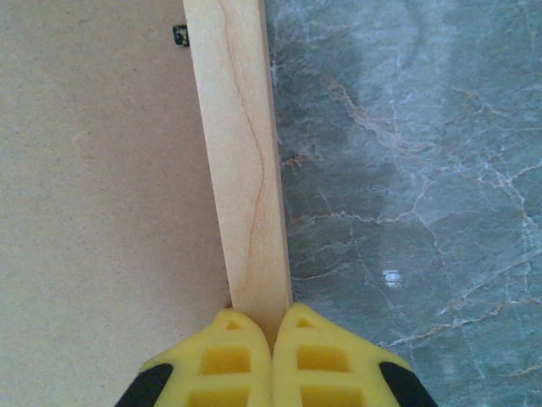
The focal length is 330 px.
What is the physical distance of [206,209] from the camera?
0.096 meters

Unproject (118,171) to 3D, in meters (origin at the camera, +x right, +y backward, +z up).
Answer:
(-0.045, -0.095, 0.008)

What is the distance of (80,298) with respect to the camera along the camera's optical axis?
4.39 inches

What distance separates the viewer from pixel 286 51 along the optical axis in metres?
0.080

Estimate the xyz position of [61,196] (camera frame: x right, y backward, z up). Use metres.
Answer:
(-0.065, -0.100, 0.001)

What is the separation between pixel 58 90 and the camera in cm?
8.9

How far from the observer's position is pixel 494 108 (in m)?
0.081

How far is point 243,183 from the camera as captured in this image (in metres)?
0.079

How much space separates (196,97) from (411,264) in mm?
77

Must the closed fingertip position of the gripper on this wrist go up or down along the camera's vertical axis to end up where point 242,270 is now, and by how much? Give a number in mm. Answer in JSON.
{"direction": "up", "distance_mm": 17}

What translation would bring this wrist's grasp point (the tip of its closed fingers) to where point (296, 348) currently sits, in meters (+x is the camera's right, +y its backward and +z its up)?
(0.004, 0.024, 0.004)

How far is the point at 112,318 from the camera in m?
0.113

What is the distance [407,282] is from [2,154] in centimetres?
12.6

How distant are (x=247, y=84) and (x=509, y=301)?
0.321 ft

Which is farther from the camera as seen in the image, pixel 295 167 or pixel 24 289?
pixel 24 289

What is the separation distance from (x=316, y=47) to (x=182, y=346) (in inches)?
2.94

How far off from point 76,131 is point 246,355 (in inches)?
2.98

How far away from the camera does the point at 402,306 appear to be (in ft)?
0.333

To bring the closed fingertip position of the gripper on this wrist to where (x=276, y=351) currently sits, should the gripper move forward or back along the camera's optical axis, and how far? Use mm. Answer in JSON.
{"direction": "back", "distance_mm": 26}

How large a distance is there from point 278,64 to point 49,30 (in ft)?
0.197

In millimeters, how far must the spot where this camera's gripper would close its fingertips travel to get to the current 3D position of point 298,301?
13

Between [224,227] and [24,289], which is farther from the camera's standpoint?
[24,289]

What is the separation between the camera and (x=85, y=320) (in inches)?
4.51

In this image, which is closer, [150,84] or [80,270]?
[150,84]

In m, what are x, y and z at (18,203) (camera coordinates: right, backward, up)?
(-0.079, -0.101, -0.001)
